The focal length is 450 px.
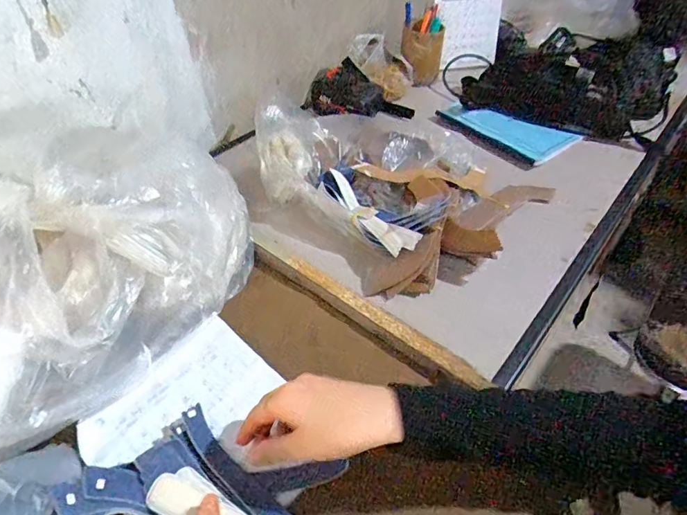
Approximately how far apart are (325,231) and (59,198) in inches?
11.16

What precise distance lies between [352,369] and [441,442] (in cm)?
13.2

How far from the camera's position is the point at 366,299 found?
507 millimetres

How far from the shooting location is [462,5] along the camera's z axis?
846mm

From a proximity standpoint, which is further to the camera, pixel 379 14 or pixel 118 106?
pixel 379 14

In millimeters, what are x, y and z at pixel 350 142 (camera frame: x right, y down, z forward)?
(11, -177, 698)

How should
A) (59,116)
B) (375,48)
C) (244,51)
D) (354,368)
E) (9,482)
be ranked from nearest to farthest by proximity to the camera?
(9,482)
(354,368)
(59,116)
(244,51)
(375,48)

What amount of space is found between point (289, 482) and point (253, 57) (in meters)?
0.630

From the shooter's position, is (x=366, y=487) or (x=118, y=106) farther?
(x=118, y=106)

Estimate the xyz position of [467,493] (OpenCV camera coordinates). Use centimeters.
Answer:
(10.3, 19.5, 37.2)

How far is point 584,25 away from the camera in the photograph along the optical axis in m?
0.985

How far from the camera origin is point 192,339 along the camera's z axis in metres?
0.476

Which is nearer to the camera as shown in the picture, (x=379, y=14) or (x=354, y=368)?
(x=354, y=368)

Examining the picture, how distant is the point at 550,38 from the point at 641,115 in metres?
0.247

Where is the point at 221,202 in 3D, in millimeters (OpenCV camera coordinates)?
(-132, -60, 498)

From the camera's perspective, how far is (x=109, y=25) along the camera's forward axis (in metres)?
0.556

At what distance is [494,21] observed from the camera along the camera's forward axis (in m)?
0.903

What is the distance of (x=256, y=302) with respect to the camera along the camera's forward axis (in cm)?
54.0

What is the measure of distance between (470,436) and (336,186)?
34.2 cm

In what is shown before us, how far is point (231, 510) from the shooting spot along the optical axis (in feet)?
1.182

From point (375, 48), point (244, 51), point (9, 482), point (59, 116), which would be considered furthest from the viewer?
point (375, 48)

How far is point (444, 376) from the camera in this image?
444mm

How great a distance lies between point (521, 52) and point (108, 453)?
1005mm
